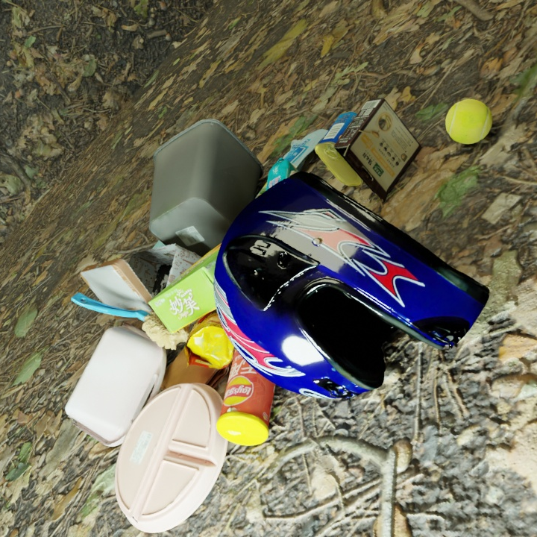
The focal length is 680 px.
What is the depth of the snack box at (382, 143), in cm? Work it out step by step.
Edges: (378, 99), (384, 199)
Actual span across the line of sight ≈ 16.2 cm
Span in pixels = √((384 − 378)² + (199 − 99)²) = 100 px
Depth = focal length × actual span ÷ span in pixels = 680 × 16.2 ÷ 100 = 110.2 cm
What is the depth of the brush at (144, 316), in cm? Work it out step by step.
Edges: (76, 293), (184, 343)
Actual span across the line of sight ≈ 21.3 cm
Span in pixels = √((184 − 76)² + (343 − 293)²) = 119 px
Depth = focal length × actual span ÷ span in pixels = 680 × 21.3 ÷ 119 = 121.7 cm
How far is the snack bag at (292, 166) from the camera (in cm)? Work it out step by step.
Edges: (258, 196), (327, 131)
Actual span across the line of sight ≈ 19.2 cm
Span in pixels = √((327 − 258)² + (196 − 131)²) = 95 px
Depth = focal length × actual span ÷ span in pixels = 680 × 19.2 ÷ 95 = 137.4 cm
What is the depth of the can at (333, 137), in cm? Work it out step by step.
Edges: (343, 112), (350, 186)
Actual span across the line of sight ≈ 12.9 cm
Span in pixels = √((350 − 343)² + (186 − 112)²) = 74 px
Depth = focal length × actual span ÷ span in pixels = 680 × 12.9 ÷ 74 = 118.5 cm
